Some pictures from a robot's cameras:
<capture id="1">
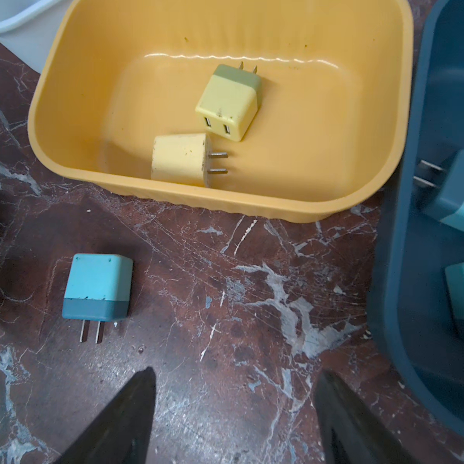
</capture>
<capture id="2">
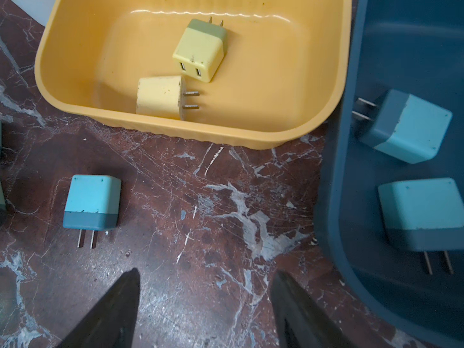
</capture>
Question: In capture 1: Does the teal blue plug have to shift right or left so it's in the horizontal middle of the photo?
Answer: Right.

